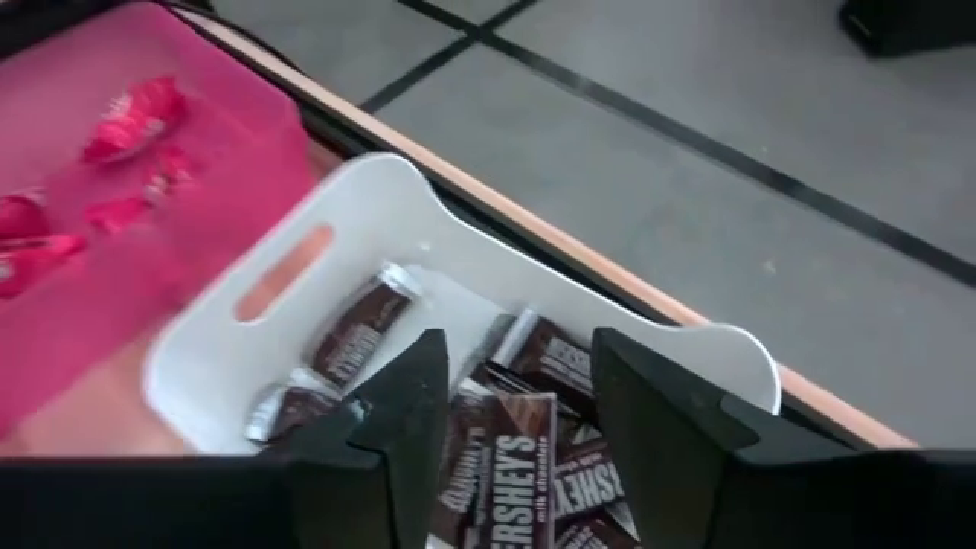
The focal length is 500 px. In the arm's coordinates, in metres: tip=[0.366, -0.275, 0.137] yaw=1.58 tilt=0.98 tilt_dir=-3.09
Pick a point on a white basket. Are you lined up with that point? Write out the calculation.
White basket: pixel (218, 357)
Where the gripper would land if lowered straight down: (531, 470)
Offset right in the image ≈ -0.127 m
Offset up in the image ≈ 0.040 m
Image right, in the arm's axes = (cos(yaw), sin(yaw)) = (cos(1.58), sin(1.58)) = (-0.009, 1.000)
Image up, in the arm's axes = (-sin(yaw), cos(yaw)) = (-1.000, -0.009)
Move = offset right × image right + offset up × image up = -0.127 × (-0.009, 1.000) + 0.040 × (-1.000, -0.009) = (-0.039, -0.127) m
New position = tip + move = (0.366, -0.275) + (-0.039, -0.127) = (0.327, -0.402) m
Length of the move = √((-0.039)² + (-0.127)²) = 0.133 m
Lined up (within 0.02 m)? 0.133 ≥ 0.02, so no
